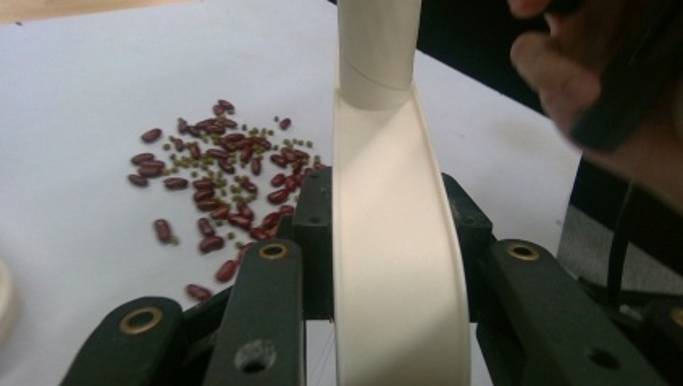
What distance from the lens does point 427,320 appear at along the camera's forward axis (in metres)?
0.065

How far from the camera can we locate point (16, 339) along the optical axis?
159mm

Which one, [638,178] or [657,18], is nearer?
[657,18]

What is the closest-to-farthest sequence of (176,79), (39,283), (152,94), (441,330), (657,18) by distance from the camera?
1. (441,330)
2. (657,18)
3. (39,283)
4. (152,94)
5. (176,79)

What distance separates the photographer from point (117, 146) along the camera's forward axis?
0.824 ft

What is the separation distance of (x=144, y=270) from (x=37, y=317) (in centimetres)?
4.8

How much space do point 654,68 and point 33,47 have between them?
1.420 ft

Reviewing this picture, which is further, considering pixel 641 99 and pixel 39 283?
pixel 39 283

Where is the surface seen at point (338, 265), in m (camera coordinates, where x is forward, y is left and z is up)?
(0.070, 0.001, -0.014)

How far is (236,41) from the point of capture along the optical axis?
15.91 inches

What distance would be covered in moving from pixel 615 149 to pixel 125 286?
26.3 cm

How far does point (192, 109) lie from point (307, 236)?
0.267 meters

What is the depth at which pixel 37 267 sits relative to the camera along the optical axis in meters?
0.182

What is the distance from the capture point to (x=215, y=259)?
0.212 metres

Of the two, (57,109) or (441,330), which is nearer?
(441,330)

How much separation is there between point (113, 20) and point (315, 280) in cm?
42.3

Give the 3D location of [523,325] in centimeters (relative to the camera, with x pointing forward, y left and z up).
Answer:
(5.7, -3.0, -2.2)

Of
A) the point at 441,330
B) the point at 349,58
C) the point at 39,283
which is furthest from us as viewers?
the point at 39,283

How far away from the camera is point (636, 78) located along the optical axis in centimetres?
14.5

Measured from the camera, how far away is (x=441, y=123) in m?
0.395

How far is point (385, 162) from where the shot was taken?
85 mm

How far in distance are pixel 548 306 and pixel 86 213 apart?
242mm

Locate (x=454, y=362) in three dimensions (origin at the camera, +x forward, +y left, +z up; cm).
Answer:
(6.4, -2.1, -3.1)
